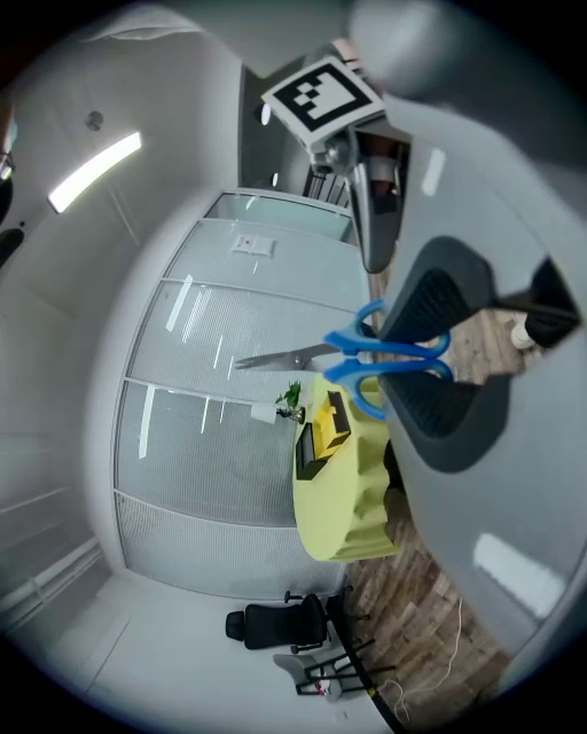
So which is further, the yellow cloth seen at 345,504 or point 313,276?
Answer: Point 313,276
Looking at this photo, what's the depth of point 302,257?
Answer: Roughly 1.90 metres
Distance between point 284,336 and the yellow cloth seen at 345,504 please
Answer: Roughly 1.38 metres
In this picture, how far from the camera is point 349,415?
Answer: Roughly 0.57 metres
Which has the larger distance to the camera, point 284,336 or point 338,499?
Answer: Point 284,336
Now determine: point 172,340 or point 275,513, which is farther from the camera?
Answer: Point 172,340
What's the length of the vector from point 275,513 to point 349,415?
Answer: Roughly 1.32 metres
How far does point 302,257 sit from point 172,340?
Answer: Roughly 1.70 metres
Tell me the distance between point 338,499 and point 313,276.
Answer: Roughly 1.99 metres
